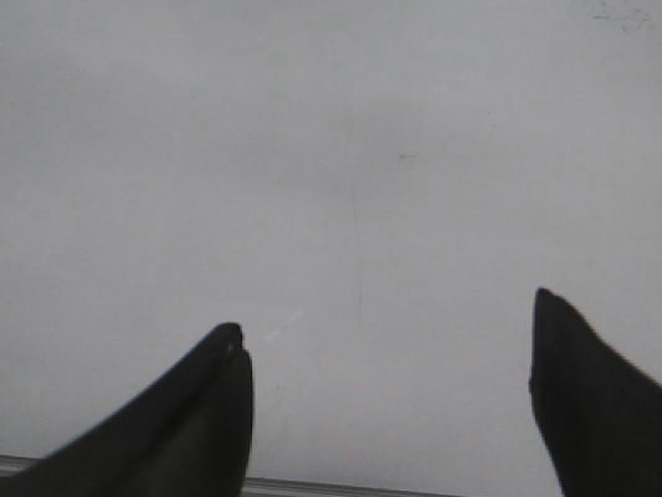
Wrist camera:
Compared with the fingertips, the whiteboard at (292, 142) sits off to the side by 2 inches to the left.
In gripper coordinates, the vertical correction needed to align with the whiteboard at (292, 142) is 1 inch down.
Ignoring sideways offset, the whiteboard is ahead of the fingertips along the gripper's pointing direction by 10 inches.
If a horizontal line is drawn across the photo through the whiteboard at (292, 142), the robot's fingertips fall below it.
